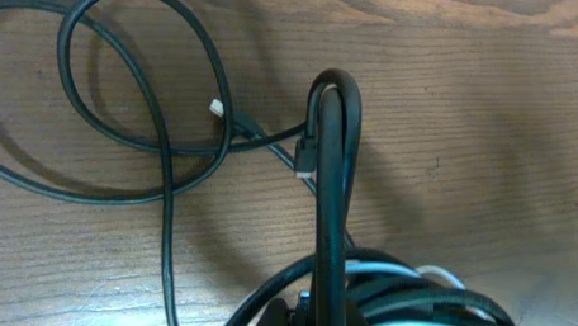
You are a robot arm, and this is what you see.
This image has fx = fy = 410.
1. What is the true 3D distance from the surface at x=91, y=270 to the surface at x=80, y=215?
27 millimeters
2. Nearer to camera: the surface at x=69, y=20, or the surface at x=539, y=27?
the surface at x=69, y=20
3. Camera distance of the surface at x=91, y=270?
196 millimeters
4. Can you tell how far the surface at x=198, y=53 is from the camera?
222 millimeters
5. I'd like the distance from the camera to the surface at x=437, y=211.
257 millimeters
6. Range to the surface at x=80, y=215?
198 millimeters
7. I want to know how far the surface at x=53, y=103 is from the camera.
200 millimeters
